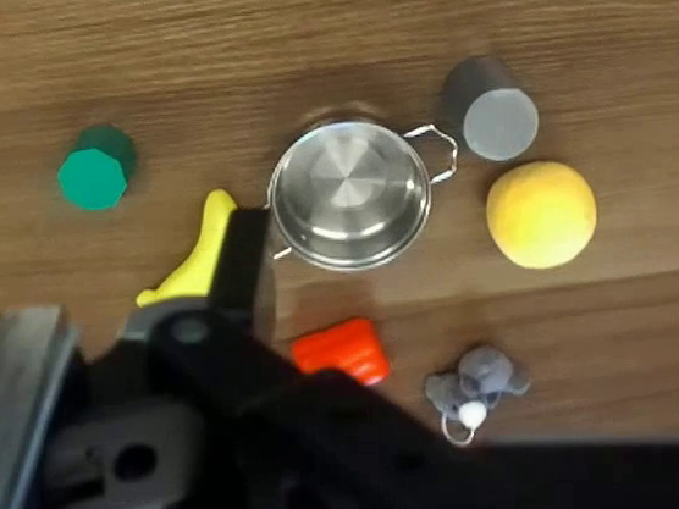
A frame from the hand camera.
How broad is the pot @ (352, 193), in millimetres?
102 millimetres
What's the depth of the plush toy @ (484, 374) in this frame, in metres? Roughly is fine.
0.61 metres
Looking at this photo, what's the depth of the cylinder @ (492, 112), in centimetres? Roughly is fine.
50 centimetres
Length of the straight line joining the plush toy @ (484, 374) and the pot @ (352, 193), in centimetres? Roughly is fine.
16 centimetres
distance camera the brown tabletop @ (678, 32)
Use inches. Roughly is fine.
22 inches
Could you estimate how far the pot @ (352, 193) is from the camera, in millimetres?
579 millimetres
